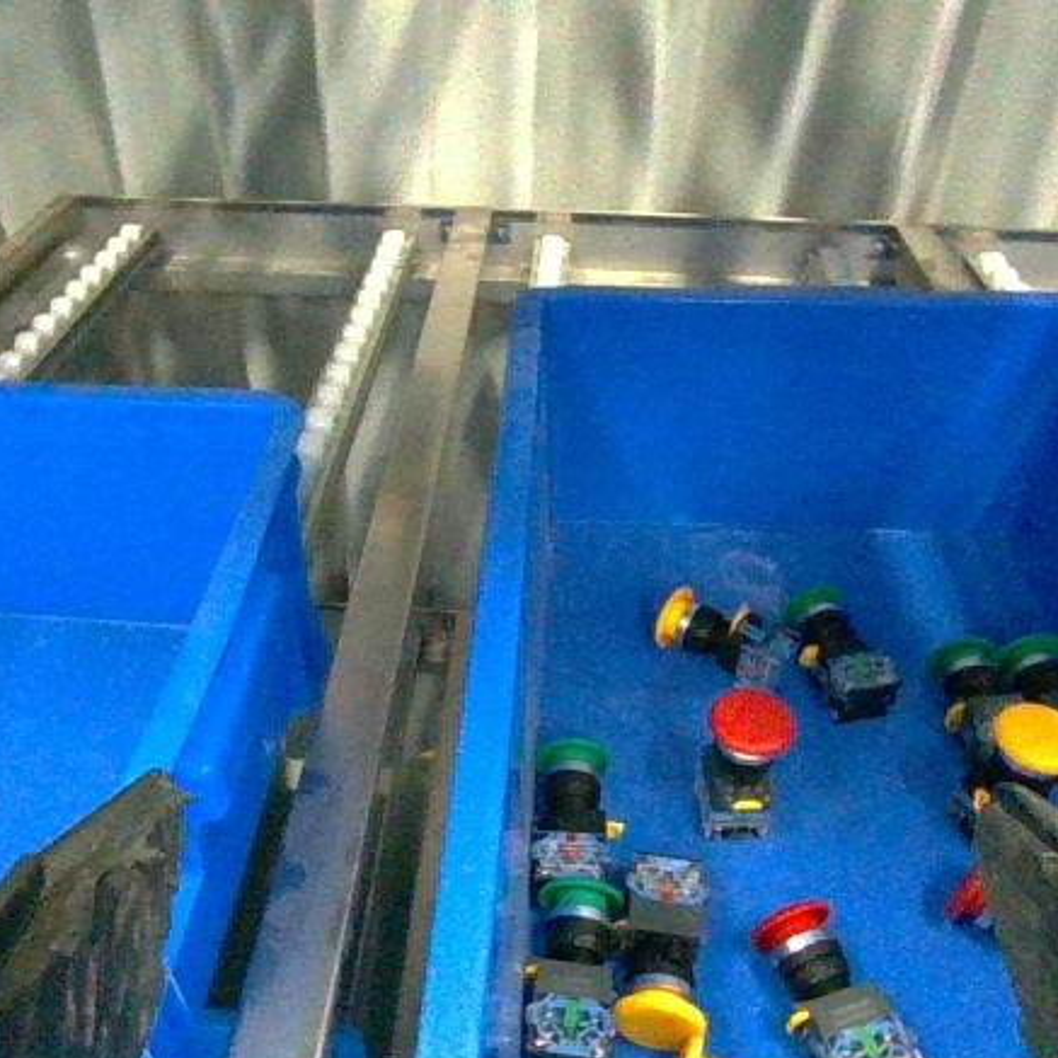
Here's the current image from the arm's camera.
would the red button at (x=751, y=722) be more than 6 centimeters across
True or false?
False.
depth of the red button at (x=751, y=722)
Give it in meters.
Approximately 0.482 meters.
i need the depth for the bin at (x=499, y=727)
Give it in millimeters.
Approximately 339 millimeters.
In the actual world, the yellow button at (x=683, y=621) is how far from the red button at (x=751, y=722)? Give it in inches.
Approximately 4.7 inches.
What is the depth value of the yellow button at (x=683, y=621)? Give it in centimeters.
Approximately 59.2 centimeters.
